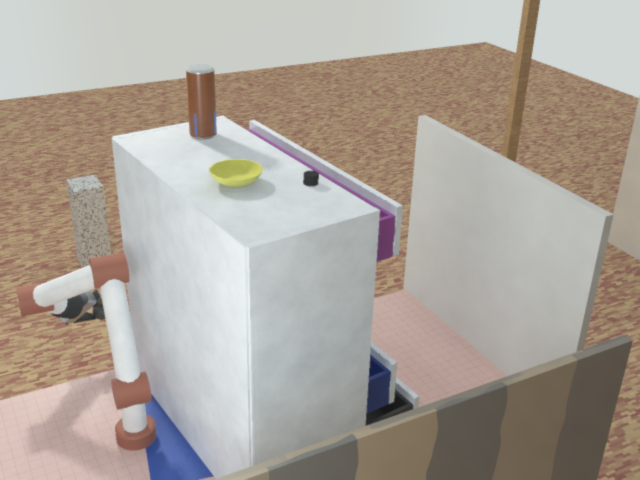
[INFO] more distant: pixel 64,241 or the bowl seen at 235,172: pixel 64,241
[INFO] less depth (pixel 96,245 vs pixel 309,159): pixel 309,159
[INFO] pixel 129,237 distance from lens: 1.6 m
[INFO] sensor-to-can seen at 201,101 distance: 1.5 m
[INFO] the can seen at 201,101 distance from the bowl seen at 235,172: 0.2 m
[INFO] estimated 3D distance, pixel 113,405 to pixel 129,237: 0.4 m
